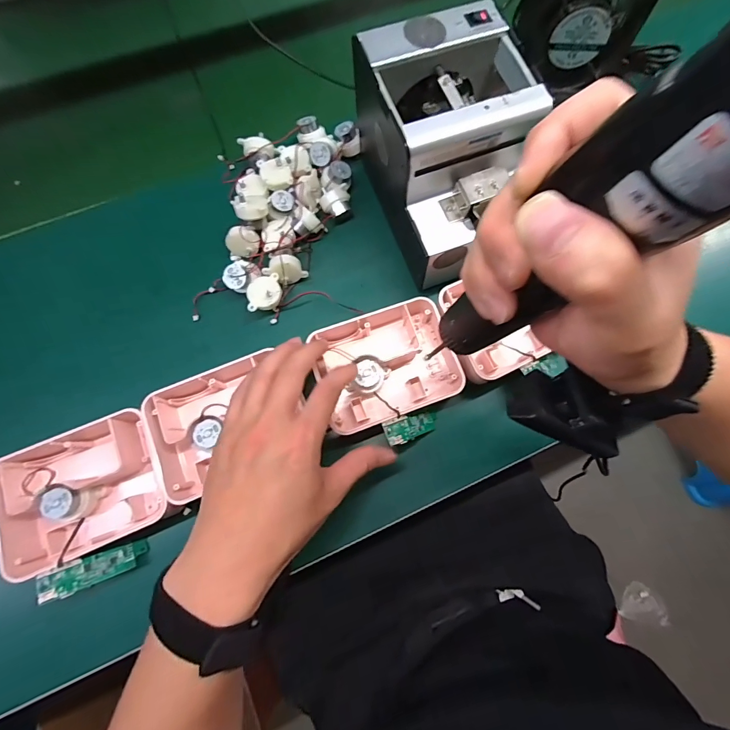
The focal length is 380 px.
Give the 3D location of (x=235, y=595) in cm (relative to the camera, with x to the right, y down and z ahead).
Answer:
(-7.2, 13.0, 22.8)

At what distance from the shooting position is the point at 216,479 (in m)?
0.256

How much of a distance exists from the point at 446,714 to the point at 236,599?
0.276 metres

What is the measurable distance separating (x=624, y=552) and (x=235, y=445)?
1.153m

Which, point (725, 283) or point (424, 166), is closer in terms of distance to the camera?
point (424, 166)

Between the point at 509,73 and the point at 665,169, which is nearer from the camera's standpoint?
the point at 665,169

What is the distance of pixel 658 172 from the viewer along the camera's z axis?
8.7 centimetres

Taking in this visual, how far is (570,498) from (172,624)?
1.102 m

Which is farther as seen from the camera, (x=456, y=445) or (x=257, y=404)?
(x=456, y=445)

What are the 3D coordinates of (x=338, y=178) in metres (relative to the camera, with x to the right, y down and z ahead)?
(-0.028, -0.203, 0.399)

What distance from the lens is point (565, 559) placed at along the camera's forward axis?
1.482ft

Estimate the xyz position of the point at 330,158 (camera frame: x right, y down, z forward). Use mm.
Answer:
(-38, -230, 408)

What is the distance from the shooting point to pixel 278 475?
24.6 centimetres

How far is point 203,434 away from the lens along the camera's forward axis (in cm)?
34.0

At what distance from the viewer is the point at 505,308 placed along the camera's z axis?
15.5cm

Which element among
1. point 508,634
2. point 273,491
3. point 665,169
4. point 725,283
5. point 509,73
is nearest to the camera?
point 665,169

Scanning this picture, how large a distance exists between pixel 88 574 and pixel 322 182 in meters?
0.417

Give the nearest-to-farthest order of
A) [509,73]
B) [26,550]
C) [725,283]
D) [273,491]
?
1. [273,491]
2. [509,73]
3. [26,550]
4. [725,283]

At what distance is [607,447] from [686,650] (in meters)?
1.081

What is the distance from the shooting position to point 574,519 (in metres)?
1.039

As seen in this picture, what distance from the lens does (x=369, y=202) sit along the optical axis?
1.378ft

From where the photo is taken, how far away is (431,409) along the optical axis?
366 millimetres

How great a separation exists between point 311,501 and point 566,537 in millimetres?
392
